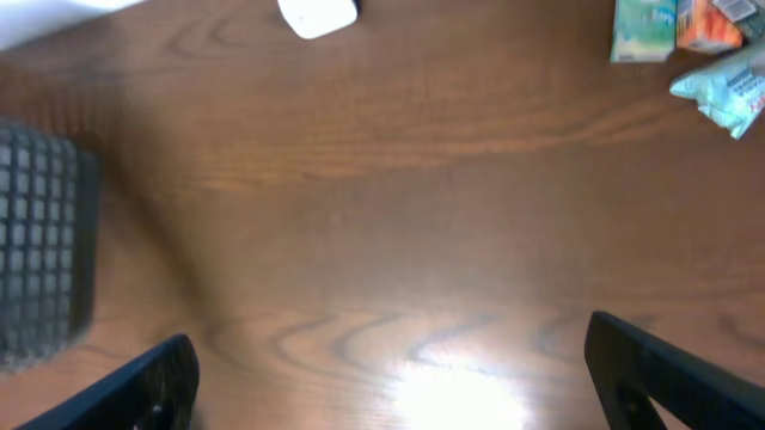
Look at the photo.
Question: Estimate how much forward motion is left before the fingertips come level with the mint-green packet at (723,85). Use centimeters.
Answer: 30.2 cm

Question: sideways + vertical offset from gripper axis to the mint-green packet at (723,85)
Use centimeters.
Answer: right: 31.6 cm, up: 3.1 cm

